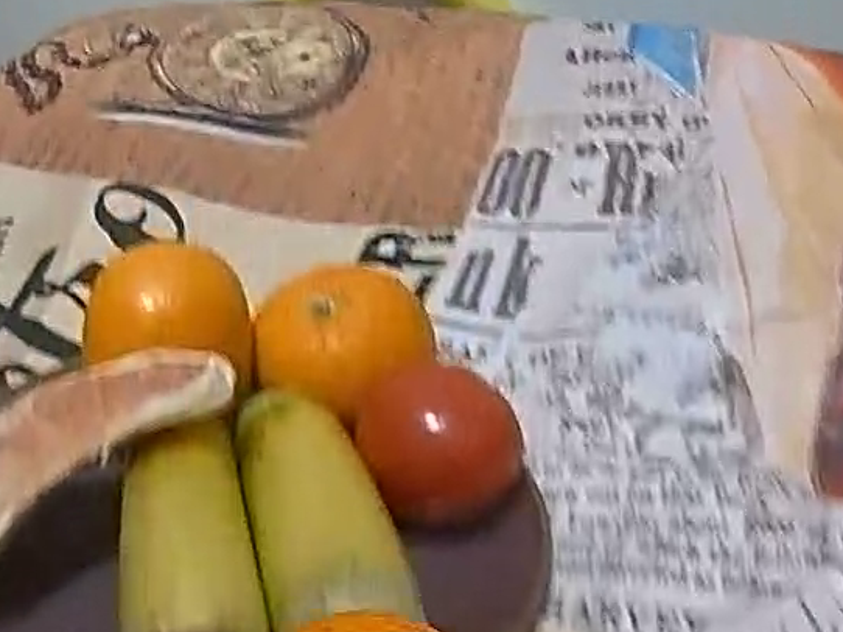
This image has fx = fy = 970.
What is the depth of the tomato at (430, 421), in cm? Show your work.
True size ≈ 5.0 cm
Edge pixels: (401, 368), (480, 514)
Size in the image = sqrt((480 - 401)^2 + (514 - 368)^2) = 166 px
Depth = focal length * true size / size in the image = 970 * 5.0 / 166 = 29.2 cm
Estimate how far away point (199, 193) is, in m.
0.464
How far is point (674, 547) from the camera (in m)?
0.274
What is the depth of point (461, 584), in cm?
26.4
